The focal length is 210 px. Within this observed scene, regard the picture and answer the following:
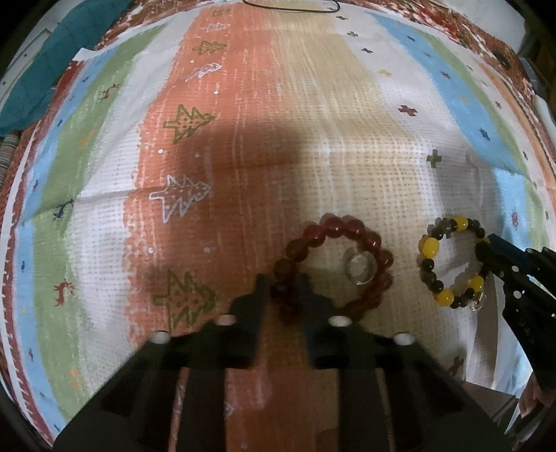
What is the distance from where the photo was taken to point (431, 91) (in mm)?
168

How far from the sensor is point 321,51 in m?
0.174

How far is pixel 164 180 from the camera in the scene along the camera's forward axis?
130mm

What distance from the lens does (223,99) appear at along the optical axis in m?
0.151

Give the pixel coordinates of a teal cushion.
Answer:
(58, 52)

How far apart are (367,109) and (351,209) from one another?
9.7cm

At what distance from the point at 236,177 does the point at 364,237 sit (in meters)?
0.090

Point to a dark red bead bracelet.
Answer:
(351, 233)

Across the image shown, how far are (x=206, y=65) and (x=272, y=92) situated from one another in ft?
0.296

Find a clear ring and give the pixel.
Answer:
(360, 267)

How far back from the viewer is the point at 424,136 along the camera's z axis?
144 millimetres

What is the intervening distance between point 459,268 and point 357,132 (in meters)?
0.134

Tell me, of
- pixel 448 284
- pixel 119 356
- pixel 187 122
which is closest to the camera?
pixel 119 356

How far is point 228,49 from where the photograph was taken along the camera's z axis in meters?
0.172

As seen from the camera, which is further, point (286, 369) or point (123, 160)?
point (123, 160)

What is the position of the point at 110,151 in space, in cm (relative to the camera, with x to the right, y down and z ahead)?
(-15.4, -7.0, 13.7)

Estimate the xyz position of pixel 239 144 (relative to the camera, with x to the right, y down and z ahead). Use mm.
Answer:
(-29, -59, 139)

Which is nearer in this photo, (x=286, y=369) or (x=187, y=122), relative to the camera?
(x=286, y=369)

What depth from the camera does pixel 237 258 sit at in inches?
4.76

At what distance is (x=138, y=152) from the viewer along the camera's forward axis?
0.135 metres
